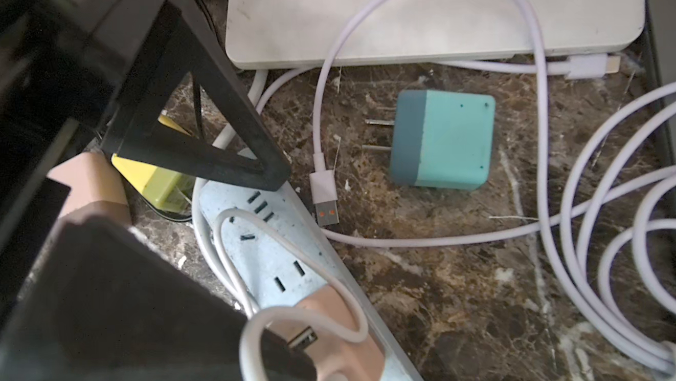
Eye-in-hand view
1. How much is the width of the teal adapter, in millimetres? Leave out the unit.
45
